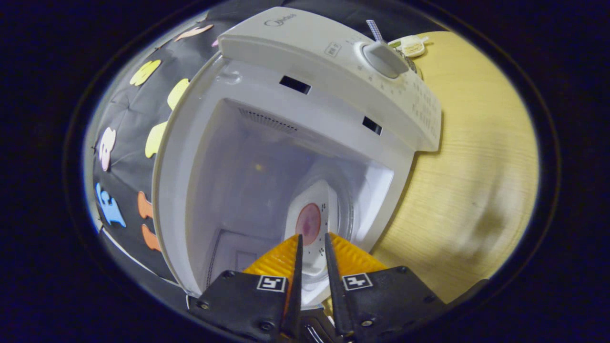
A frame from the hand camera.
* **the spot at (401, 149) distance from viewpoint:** 14.4 cm
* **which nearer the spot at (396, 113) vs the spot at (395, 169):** the spot at (396, 113)
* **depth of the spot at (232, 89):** 8.1 cm
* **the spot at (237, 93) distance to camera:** 8.5 cm
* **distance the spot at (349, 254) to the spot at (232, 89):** 15.9 cm
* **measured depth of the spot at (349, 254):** 9.6 cm
